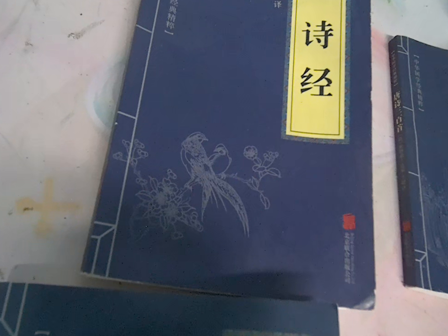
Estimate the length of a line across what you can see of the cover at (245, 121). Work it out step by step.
True size ≈ 12.7 cm
Edge pixels: (118, 103), (370, 139)
Apparent size = √((370 - 118)² + (139 - 103)²) = 255 px
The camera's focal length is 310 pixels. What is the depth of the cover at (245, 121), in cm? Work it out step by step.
Distance from the camera = focal length × true size / apparent size = 310 × 12.7 / 255 = 15.4 cm
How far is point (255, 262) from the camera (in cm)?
14.2
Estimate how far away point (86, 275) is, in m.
0.128
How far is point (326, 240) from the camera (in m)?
0.147
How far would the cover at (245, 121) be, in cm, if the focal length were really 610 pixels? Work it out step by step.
Distance from the camera = focal length × true size / apparent size = 610 × 12.7 / 255 = 30.4 cm
